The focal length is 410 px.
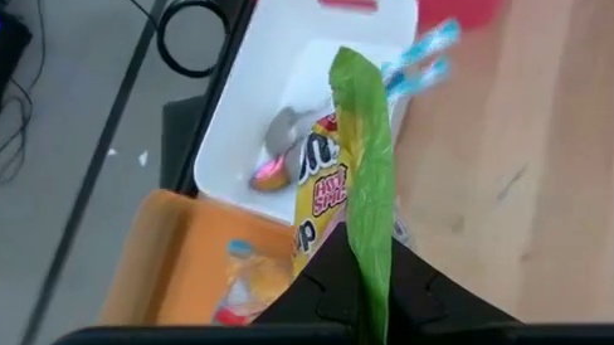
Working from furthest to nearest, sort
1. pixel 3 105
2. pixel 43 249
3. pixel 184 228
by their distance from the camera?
pixel 3 105 → pixel 43 249 → pixel 184 228

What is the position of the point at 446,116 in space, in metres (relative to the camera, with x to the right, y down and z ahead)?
(0.121, -0.048, 0.349)

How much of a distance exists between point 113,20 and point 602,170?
6.627 ft

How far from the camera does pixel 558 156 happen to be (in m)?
0.31

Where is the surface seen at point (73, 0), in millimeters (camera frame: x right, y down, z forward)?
(-1146, -845, 1989)

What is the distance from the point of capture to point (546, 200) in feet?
1.00

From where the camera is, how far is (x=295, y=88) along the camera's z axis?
40.6 cm

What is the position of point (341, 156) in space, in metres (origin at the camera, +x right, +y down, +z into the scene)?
(0.010, -0.004, 0.113)

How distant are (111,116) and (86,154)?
0.613 ft

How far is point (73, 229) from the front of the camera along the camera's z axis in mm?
1615

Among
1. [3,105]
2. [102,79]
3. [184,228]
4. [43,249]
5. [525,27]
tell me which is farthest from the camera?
[3,105]

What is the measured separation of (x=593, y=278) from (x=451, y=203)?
0.358ft

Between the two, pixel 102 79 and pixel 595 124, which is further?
pixel 102 79

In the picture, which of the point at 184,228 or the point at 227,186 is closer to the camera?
the point at 227,186

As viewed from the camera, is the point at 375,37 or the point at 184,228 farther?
the point at 184,228

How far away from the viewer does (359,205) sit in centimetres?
8.6

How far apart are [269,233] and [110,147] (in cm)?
149.5

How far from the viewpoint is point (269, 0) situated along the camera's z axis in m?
0.34

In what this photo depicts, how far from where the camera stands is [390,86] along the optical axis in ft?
1.01

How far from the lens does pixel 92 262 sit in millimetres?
1541

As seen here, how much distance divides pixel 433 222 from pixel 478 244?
0.125 feet

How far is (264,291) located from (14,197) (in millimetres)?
1917

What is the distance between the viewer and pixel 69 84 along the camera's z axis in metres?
1.84
